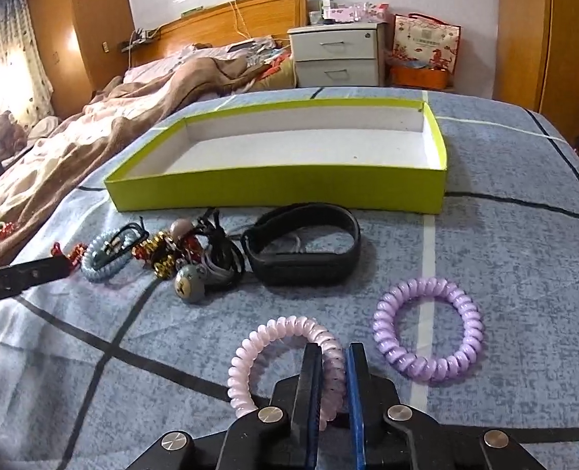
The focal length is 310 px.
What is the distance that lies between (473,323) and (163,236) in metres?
0.181

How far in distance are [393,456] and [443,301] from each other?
3.85 inches

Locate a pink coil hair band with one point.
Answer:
[277, 360]

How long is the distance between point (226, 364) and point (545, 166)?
0.306m

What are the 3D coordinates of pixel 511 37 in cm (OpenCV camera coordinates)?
(90.8, -92.5, 89.8)

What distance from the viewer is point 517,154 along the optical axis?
23.4 cm

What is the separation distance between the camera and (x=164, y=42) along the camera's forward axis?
1.833 metres

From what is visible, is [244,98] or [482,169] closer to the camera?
[482,169]

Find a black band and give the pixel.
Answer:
(302, 249)

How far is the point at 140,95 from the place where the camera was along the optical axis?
1365 mm

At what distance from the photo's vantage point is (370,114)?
11.51 inches

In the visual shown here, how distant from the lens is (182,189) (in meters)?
0.226

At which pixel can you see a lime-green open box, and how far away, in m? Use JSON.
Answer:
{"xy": [282, 186], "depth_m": 0.202}

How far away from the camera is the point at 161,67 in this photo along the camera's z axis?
167.2cm

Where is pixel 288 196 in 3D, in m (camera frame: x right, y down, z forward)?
(-0.001, -0.025, 0.206)

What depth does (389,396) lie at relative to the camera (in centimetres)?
7.7

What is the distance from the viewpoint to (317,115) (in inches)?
12.17

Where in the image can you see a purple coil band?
(429, 330)

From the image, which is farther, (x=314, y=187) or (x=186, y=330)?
(x=314, y=187)

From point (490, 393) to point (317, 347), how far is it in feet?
0.247

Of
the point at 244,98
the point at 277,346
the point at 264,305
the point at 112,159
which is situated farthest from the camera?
the point at 244,98
